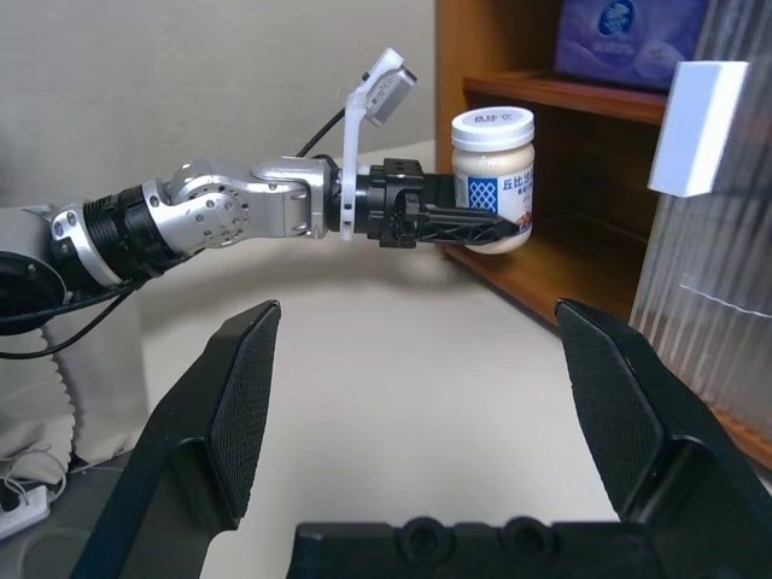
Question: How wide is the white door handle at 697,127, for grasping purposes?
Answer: around 1.1 inches

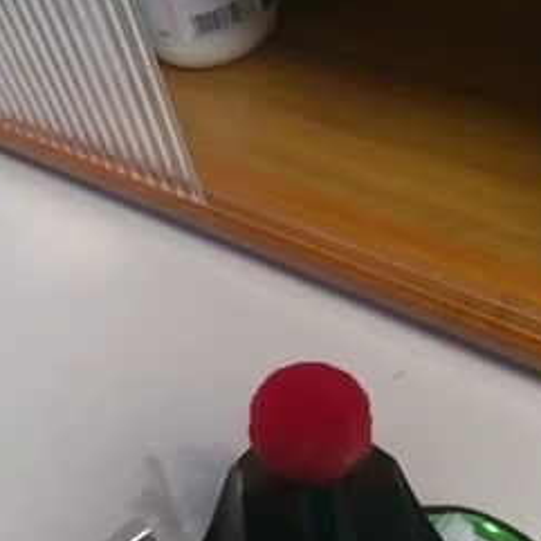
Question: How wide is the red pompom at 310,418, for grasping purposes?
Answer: around 0.5 inches

